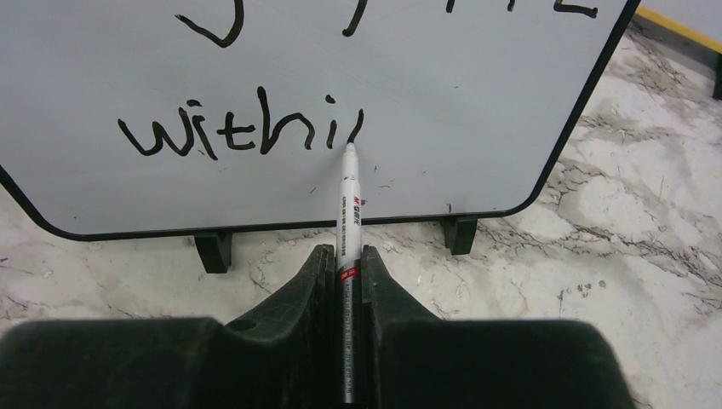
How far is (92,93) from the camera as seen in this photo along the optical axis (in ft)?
0.517

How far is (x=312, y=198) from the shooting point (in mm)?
218

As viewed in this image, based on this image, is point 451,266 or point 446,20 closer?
point 446,20

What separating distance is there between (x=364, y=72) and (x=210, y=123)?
0.076 meters

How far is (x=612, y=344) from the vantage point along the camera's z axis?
26.6cm

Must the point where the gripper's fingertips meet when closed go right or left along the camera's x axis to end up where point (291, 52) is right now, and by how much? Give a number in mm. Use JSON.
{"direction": "left", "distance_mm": 25}

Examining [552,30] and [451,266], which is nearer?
[552,30]

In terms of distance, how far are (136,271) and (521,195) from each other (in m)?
0.253

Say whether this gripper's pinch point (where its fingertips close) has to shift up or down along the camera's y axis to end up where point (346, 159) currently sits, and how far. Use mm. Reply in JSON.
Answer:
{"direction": "up", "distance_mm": 41}

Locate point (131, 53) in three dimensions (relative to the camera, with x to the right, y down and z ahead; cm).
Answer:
(-9.4, -6.2, 14.8)

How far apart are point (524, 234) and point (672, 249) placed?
123 millimetres

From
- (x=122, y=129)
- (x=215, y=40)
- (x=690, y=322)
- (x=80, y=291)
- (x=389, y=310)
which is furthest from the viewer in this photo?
(x=690, y=322)

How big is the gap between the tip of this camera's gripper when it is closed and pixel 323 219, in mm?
85

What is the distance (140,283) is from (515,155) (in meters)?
0.245

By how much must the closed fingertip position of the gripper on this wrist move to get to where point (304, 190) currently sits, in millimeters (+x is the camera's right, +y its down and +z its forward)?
(-28, -28, 63)

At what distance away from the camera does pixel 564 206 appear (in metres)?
0.283

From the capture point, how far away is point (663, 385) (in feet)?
0.865

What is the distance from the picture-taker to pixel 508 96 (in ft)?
0.601

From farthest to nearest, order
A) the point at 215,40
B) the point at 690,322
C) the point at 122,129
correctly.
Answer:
the point at 690,322, the point at 122,129, the point at 215,40

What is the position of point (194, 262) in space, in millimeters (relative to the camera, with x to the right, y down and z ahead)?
(-111, 36, 243)

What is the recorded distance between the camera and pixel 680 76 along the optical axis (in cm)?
32.2

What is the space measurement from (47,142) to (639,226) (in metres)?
0.386

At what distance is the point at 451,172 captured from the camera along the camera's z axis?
21.5 cm

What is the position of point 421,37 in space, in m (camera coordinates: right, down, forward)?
(0.025, -0.072, 0.158)

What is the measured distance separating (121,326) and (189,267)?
228 mm

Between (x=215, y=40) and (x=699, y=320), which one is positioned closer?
(x=215, y=40)

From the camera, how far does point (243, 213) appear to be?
219 millimetres
